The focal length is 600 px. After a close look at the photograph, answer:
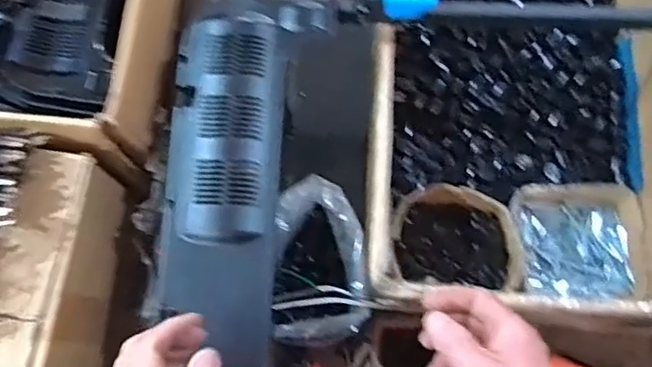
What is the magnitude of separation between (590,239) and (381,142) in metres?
0.33

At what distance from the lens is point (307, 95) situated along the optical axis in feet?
3.19

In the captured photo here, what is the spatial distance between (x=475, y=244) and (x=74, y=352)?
19.52 inches

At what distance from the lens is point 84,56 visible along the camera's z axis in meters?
0.72

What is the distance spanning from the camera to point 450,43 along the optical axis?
0.88 metres

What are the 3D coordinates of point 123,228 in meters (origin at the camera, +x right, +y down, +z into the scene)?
(-0.240, 0.053, 0.713)

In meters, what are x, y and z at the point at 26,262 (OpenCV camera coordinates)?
(-0.303, 0.080, 0.608)

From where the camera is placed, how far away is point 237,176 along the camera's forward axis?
2.014ft

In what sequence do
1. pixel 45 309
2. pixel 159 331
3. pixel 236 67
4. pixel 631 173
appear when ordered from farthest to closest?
pixel 631 173
pixel 236 67
pixel 45 309
pixel 159 331

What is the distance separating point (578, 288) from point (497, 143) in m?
0.22

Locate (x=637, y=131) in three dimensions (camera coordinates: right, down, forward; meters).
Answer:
(0.408, -0.068, 0.786)

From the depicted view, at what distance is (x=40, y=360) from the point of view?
572mm

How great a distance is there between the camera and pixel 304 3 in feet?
2.25

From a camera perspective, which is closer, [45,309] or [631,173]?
[45,309]

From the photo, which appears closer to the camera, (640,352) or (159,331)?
(159,331)

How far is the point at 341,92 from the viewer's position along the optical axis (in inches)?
38.75

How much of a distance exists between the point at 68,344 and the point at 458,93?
0.59 m

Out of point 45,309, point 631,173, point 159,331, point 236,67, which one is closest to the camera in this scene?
point 159,331

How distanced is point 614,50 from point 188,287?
653 mm

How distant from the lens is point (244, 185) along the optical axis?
2.011 feet

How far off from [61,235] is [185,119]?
0.17m

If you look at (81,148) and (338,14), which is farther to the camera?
(338,14)

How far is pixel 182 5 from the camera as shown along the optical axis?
75.7 centimetres
